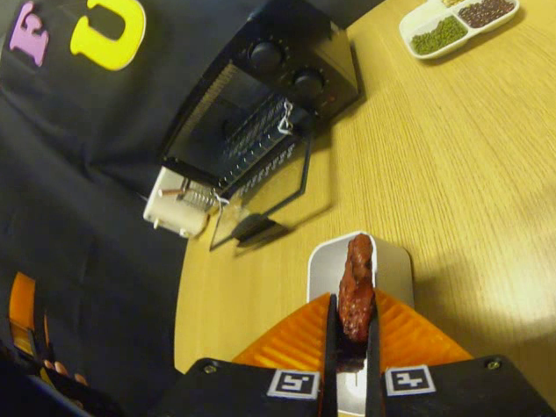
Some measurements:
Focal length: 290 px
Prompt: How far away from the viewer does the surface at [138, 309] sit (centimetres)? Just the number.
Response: 110.9

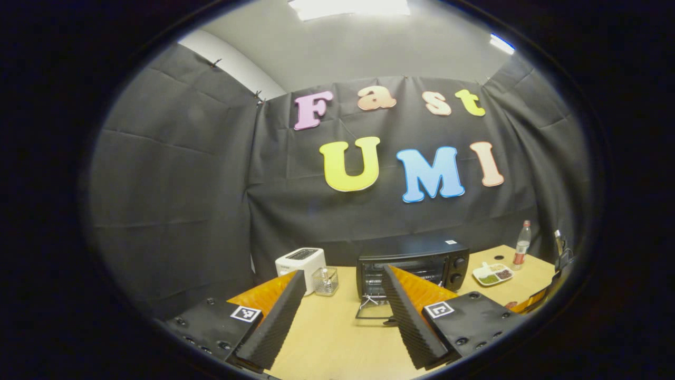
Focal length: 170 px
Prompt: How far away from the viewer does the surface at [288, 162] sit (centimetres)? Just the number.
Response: 104.9

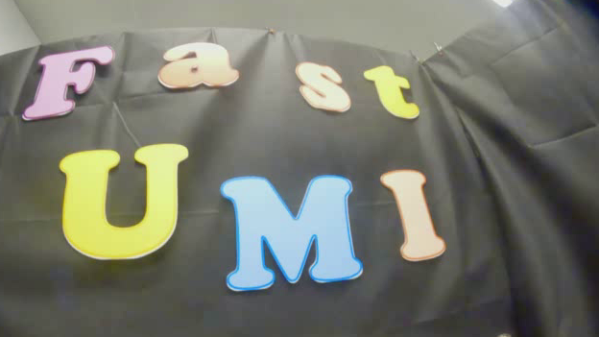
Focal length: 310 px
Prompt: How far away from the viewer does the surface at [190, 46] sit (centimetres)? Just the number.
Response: 112.0

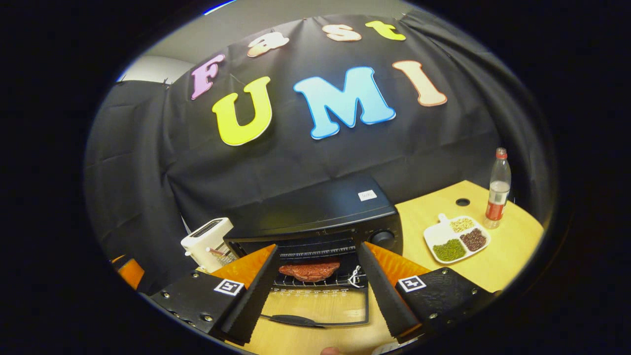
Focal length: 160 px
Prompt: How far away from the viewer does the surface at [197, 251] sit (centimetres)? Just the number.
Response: 34.1

